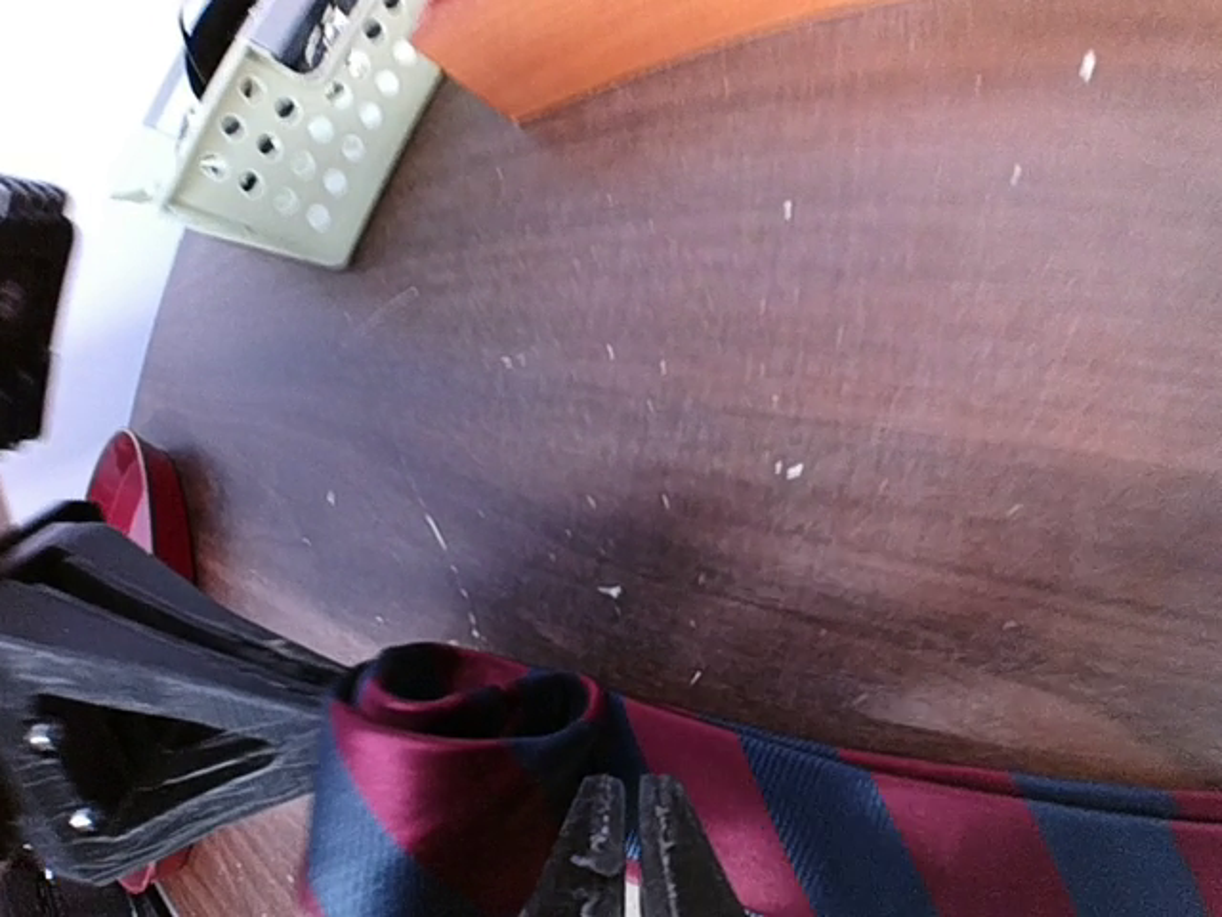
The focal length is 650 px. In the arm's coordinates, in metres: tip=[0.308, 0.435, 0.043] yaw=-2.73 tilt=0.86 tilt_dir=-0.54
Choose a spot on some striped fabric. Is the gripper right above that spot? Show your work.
Striped fabric: at (461, 753)
Going straight down, the gripper lands at: (696, 775)
Offset right in the image ≈ -0.014 m
Offset up in the image ≈ 0.010 m
Image right, in the arm's axes = (cos(yaw), sin(yaw)) = (cos(-2.73), sin(-2.73)) = (-0.916, -0.400)
Image up, in the arm's axes = (-sin(yaw), cos(yaw)) = (0.400, -0.916)
Move = offset right × image right + offset up × image up = -0.014 × (-0.916, -0.400) + 0.010 × (0.400, -0.916) = (0.017, -0.004) m
Target = tip + move = (0.308, 0.435) + (0.017, -0.004) = (0.325, 0.431) m
Length of the move = √(0.017² + (-0.004)²) = 0.017 m
Lined up (within 0.02 m)? 0.017 < 0.02, so yes
